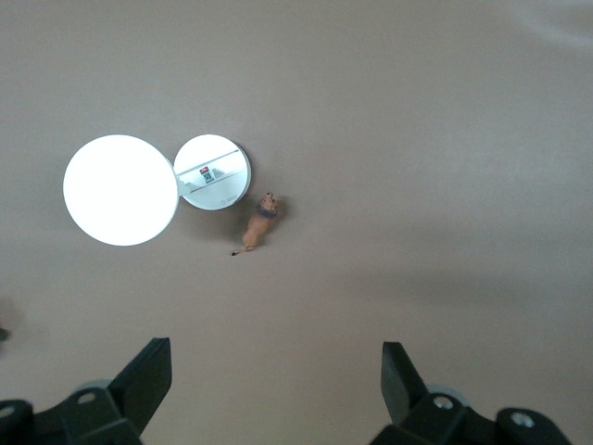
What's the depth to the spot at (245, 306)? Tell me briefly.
Looking through the camera, the spot at (245, 306) is about 63 cm away.
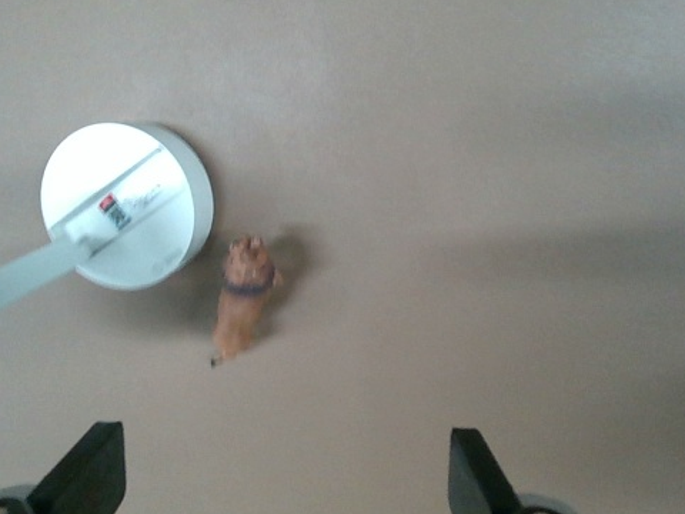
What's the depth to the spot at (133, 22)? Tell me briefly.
Looking through the camera, the spot at (133, 22) is about 38 cm away.
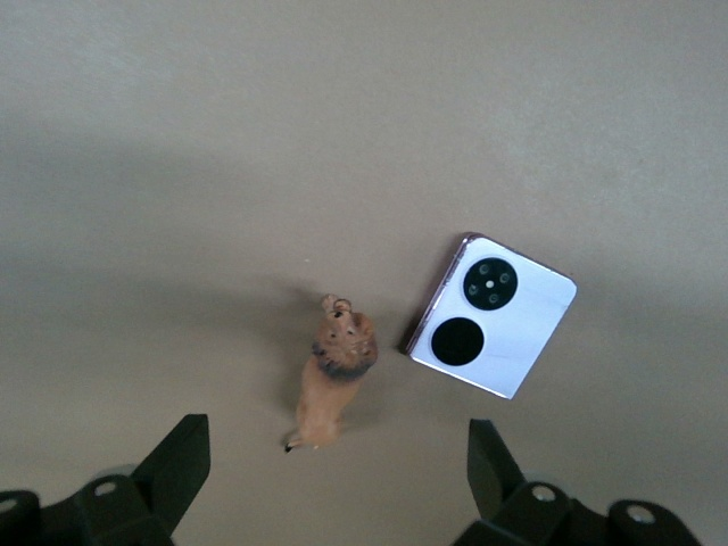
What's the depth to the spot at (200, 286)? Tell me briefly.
Looking through the camera, the spot at (200, 286) is about 26 cm away.
